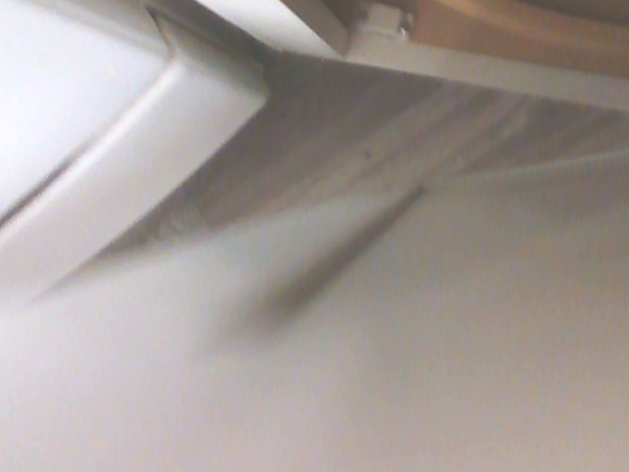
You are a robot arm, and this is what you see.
Calculate the distance from point <264, 111> to point <157, 64>. (Unit: millimetres) Number only. Answer: 324
Would you say point <24, 242> lies more than 270 mm from where the camera is? Answer: Yes.
Report the depth value at point <264, 111>. (Unit: millimetres) Number only. Answer: 861
Camera distance of point <164, 178> (millimetres)? Number only. Answer: 731
Find the depth of point <254, 136>. (Unit: millimetres) Number only. Answer: 864
depth of point <124, 130>
(Unit: millimetres) Number only. Answer: 568
What's the camera depth reading for point <188, 133> (millimetres)? Number only. Answer: 675
How far is point <157, 64> from where the picture was taken (millimetres)? Number only. Answer: 539
